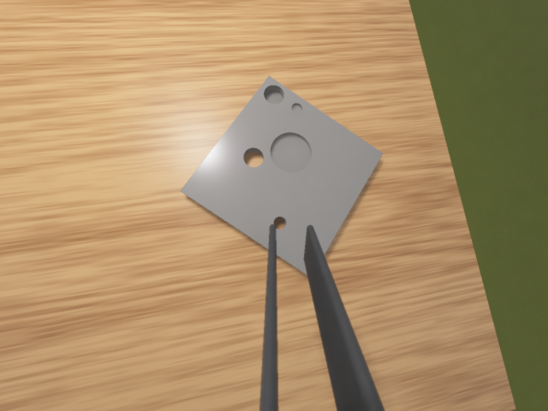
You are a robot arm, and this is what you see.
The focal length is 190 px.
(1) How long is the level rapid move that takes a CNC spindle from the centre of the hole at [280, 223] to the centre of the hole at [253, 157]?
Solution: 9 centimeters
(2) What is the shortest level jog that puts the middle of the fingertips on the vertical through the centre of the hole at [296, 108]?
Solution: 17 centimeters
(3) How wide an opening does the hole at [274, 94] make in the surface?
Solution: 3 centimeters
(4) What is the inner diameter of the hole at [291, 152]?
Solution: 5 centimeters
